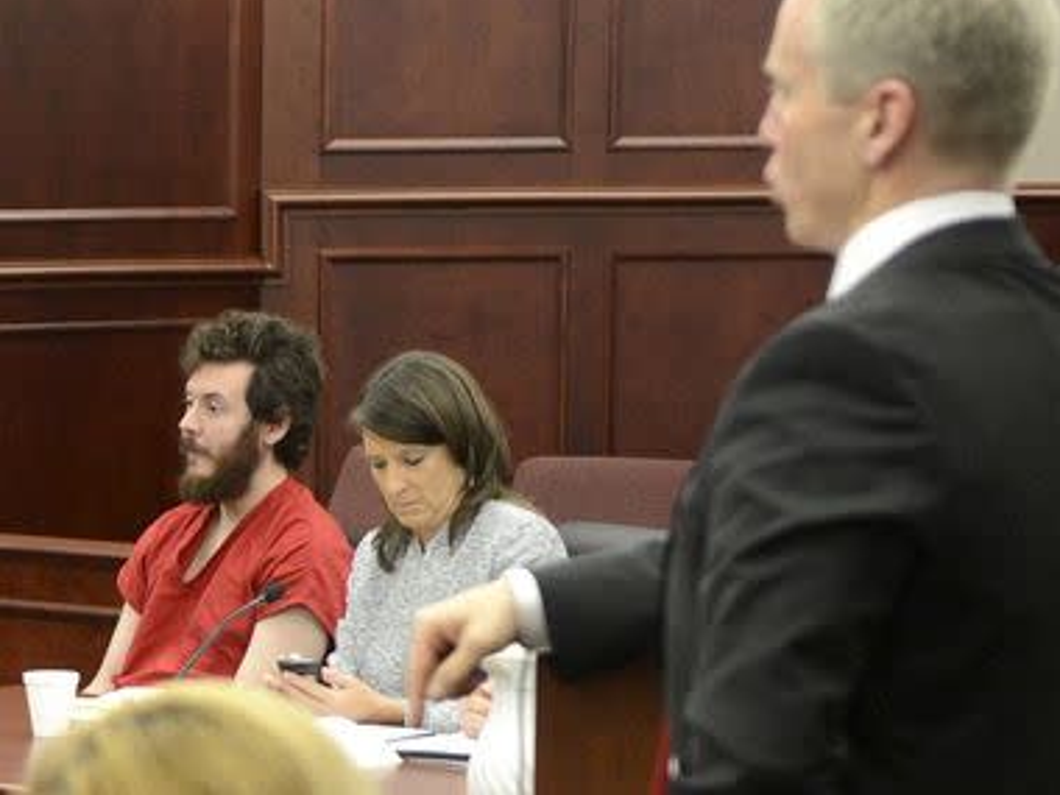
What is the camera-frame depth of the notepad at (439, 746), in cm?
531.8
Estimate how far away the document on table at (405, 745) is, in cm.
533.4
